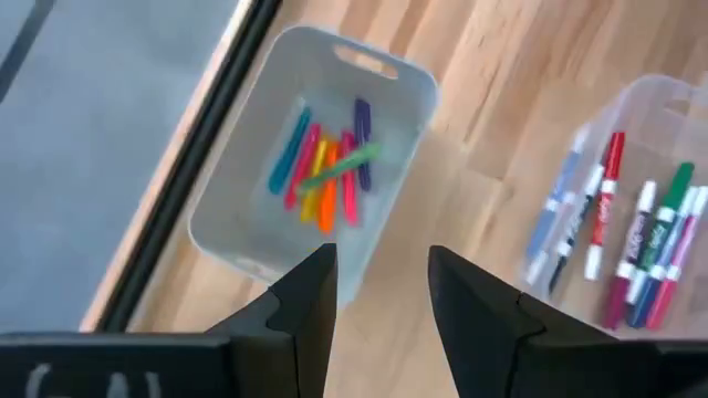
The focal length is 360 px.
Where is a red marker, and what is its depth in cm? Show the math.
Pixel: (608, 187)
Edges: (590, 278), (619, 132)
Size in pixels = sqrt((619 - 590)^2 + (278 - 132)^2) = 149 px
Actual size ≈ 13.1 cm
Distance = focal length * actual size / size in pixels = 360 * 13.1 / 149 = 31.7 cm
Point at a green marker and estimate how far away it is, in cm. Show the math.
Pixel: (682, 177)
Edges: (629, 303), (687, 162)
Size in pixels = sqrt((687 - 629)^2 + (303 - 162)^2) = 152 px
Actual size ≈ 13.6 cm
Distance = focal length * actual size / size in pixels = 360 * 13.6 / 152 = 32.2 cm
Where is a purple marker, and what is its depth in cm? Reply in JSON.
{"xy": [362, 108], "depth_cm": 33.5}
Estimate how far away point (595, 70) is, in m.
0.329
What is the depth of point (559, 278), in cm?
31.4
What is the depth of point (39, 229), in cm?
115.4
